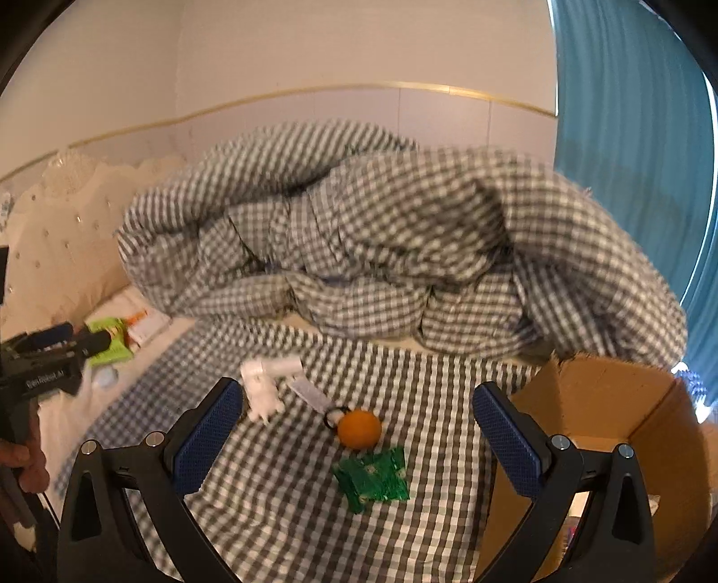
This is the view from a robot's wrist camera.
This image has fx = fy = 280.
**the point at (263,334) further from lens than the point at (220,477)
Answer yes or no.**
Yes.

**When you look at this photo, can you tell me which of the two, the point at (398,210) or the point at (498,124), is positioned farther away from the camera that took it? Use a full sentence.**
Of the point at (398,210) and the point at (498,124), the more remote from the camera is the point at (498,124).

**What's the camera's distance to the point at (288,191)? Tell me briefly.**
The point at (288,191) sits 53.2cm from the camera.

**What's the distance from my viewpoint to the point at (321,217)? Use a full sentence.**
The z-distance from the camera to the point at (321,217) is 46.5cm.

